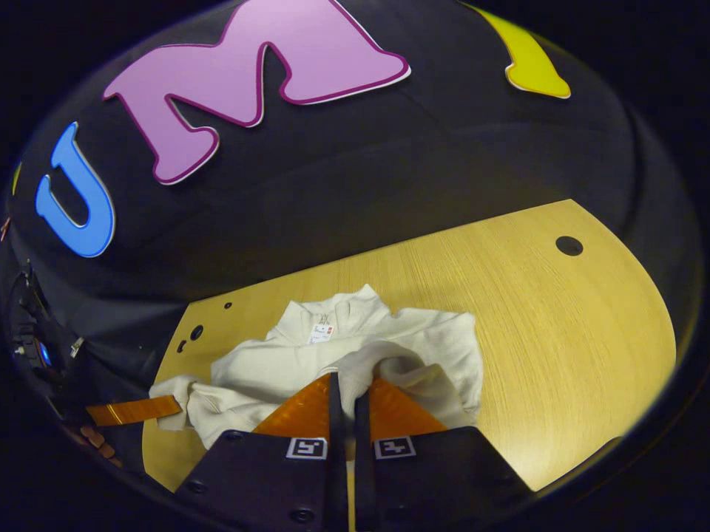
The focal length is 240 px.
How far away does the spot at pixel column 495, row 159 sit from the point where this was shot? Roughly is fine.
about 11 inches
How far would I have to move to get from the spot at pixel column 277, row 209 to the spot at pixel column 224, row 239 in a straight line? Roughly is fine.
about 5 inches
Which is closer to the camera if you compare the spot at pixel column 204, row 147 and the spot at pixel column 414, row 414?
the spot at pixel column 414, row 414
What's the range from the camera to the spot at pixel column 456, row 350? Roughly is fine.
about 10 inches
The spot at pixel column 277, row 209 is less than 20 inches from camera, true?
yep
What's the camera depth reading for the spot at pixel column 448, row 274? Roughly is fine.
about 14 inches
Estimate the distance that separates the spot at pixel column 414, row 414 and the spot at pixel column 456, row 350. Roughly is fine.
about 8 inches
